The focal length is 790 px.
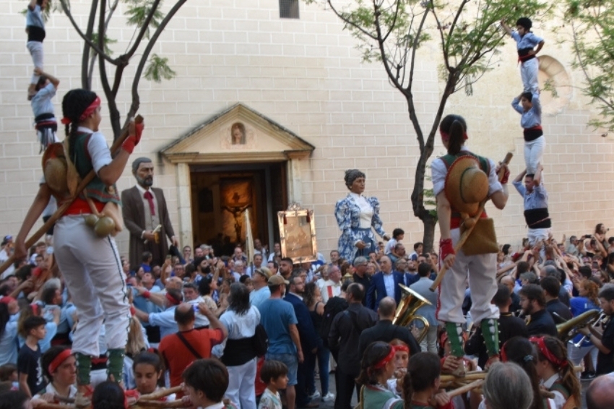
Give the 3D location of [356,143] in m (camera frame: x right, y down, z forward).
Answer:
(1.31, -1.62, 20.91)

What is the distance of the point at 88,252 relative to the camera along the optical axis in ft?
16.9

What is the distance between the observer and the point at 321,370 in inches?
412

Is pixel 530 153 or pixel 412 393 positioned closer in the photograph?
pixel 412 393

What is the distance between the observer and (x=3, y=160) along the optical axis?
57.4 ft

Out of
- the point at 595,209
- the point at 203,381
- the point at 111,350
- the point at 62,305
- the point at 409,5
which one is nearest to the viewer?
the point at 203,381

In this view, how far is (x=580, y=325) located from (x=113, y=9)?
11781 mm

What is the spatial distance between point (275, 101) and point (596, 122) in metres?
9.95

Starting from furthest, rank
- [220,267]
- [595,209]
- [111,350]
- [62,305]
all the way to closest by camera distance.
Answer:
[595,209] > [220,267] > [62,305] > [111,350]

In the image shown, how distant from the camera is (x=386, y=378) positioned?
18.6ft

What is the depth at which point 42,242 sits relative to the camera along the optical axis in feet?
45.7

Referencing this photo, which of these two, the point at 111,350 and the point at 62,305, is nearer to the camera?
the point at 111,350

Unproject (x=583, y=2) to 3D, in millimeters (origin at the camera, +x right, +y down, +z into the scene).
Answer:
(7183, -5249, 20500)

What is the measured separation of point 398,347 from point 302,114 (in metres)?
14.2

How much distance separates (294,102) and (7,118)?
690 cm

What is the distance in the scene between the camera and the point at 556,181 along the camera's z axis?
23703 millimetres

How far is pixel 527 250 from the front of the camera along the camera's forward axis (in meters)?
12.6

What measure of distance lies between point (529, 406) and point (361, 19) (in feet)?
50.1

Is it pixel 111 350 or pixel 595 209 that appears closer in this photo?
pixel 111 350

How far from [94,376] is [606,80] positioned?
19772 millimetres

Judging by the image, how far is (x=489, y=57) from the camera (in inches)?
907

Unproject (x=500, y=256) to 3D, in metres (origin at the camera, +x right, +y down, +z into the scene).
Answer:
(3.39, 0.91, 13.84)

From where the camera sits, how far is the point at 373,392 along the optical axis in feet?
18.3
